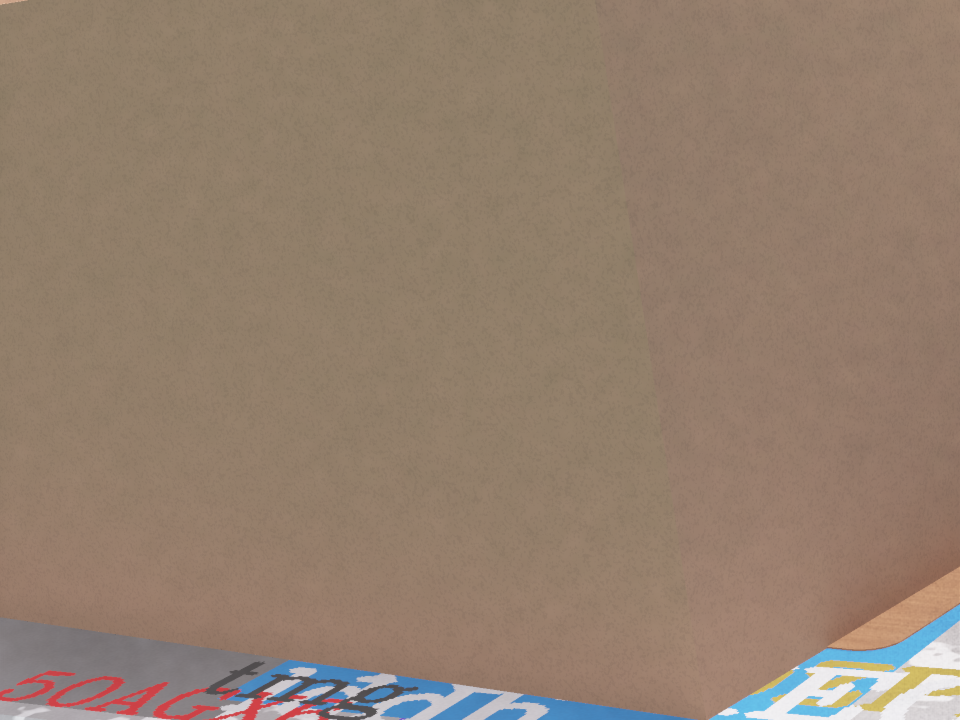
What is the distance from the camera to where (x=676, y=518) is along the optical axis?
48.7 centimetres

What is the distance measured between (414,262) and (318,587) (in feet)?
0.31

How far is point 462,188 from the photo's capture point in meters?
0.50

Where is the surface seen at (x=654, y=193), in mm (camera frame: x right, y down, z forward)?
(36, -34, 481)

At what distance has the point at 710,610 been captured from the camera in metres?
0.50

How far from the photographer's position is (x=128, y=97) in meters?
0.57

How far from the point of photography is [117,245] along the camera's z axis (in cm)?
58.9

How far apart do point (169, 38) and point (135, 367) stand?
0.09m

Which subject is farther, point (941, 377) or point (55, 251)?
point (55, 251)

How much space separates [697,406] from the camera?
0.49 metres

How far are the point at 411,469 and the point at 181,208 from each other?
9.0 centimetres

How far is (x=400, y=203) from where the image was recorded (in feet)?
1.70

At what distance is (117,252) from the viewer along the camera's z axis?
0.59 metres

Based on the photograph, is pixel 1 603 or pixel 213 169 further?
pixel 1 603

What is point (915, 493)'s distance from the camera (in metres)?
0.55

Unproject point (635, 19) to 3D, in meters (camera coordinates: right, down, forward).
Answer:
(0.032, -0.069, 0.476)

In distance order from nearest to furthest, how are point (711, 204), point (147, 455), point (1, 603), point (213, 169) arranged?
point (711, 204) → point (213, 169) → point (147, 455) → point (1, 603)

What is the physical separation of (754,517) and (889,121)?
10.3cm

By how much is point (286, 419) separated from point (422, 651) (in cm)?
6.4

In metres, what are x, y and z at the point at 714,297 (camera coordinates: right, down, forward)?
(0.050, -0.013, 0.496)

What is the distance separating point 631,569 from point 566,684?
3.8 cm

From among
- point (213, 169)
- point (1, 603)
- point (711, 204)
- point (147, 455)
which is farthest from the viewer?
point (1, 603)

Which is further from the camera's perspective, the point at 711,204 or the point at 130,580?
the point at 130,580
